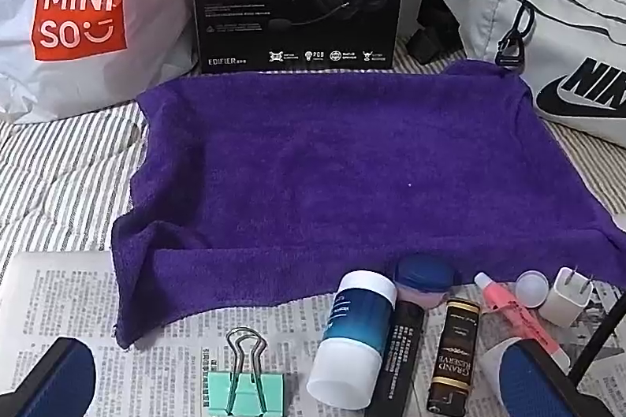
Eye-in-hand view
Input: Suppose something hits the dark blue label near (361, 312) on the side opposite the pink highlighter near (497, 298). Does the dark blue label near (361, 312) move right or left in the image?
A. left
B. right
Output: B.
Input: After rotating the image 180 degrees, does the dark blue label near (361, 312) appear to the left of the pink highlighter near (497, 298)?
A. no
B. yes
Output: A.
